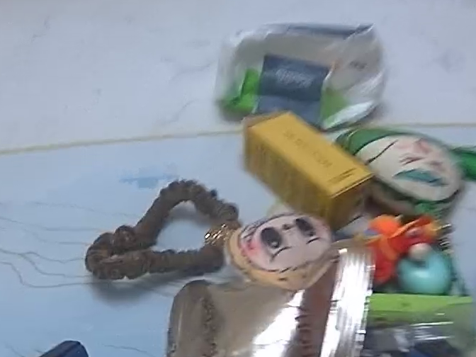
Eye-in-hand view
(1) To turn away from the green-tasselled mask, should the wrist camera pan left or right?
Solution: left
(2) Which image direction, left or right, takes a centred tool toward the green-tasselled mask?
Solution: right
(3) Reading the photo row by row from the top, which of the painted face ornament or the green-tasselled mask would you reach first?
Solution: the green-tasselled mask
